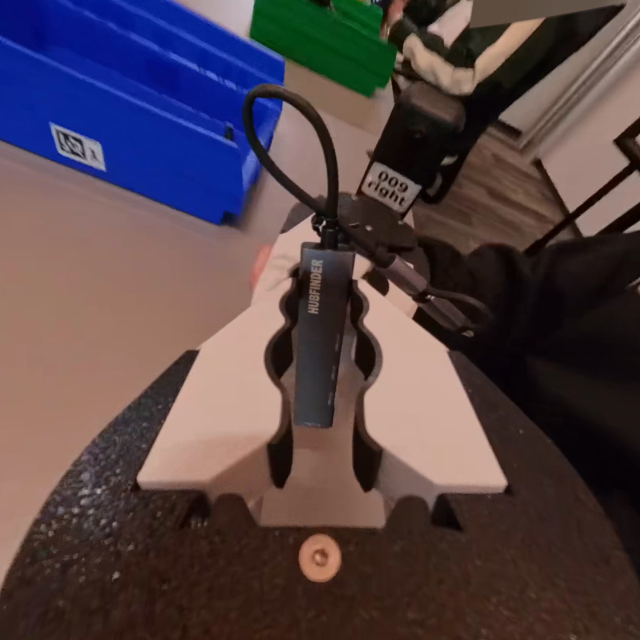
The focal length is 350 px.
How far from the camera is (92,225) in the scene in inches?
12.32

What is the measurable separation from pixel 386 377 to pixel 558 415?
349 millimetres

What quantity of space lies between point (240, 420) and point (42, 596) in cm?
3.8

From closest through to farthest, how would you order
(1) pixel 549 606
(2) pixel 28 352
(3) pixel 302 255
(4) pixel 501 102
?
(1) pixel 549 606 → (3) pixel 302 255 → (2) pixel 28 352 → (4) pixel 501 102

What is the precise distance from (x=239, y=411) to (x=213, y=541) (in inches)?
1.14

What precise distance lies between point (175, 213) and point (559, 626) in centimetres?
39.1

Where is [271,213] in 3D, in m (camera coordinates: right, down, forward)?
(-0.058, -0.128, 0.416)

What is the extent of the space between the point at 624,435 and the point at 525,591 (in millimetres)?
335

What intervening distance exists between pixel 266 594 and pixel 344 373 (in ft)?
0.962

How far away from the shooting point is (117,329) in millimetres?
273

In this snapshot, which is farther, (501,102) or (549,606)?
(501,102)

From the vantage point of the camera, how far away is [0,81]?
0.271 meters

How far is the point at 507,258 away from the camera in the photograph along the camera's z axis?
1.279 feet

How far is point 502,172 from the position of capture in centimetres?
299.1

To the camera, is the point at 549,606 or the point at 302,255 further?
the point at 302,255

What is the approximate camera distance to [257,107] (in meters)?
0.445

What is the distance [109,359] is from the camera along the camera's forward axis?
0.259m

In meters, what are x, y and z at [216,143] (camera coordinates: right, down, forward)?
(-0.086, -0.146, 0.286)

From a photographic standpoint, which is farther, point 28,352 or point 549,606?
point 28,352

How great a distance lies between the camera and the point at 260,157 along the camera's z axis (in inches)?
5.58

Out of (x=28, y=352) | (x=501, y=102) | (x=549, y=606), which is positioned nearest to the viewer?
(x=549, y=606)

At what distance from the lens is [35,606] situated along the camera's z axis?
0.159 ft

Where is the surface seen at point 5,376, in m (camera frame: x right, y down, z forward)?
(-0.206, 0.036, 0.229)
